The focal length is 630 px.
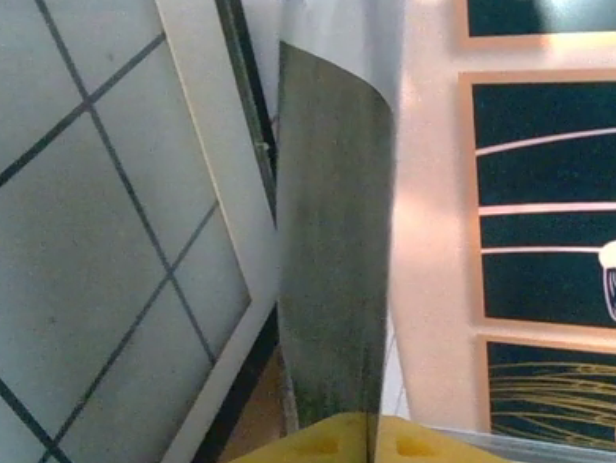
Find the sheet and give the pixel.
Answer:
[340,264]

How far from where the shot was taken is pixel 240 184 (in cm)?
39.1

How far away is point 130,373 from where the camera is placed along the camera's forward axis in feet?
0.99

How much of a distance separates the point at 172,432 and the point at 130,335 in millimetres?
69

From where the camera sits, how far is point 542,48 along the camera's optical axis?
19.29 inches

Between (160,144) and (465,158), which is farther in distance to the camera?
(465,158)

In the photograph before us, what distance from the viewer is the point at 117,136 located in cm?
28.4

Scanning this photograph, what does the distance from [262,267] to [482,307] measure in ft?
1.23

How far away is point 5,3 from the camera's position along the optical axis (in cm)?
22.5

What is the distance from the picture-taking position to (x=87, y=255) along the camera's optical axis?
0.890 feet

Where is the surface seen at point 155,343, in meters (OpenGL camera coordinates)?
(-0.076, -0.056, -0.319)

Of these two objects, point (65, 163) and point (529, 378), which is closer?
point (65, 163)

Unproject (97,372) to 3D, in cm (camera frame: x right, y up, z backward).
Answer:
(-9.2, -6.1, -28.1)

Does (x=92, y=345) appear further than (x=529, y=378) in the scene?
No

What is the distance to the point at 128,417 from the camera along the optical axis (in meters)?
0.30

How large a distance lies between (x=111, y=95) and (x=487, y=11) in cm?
33.0

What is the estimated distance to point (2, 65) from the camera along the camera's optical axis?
226 millimetres

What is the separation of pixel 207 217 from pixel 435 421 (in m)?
0.65
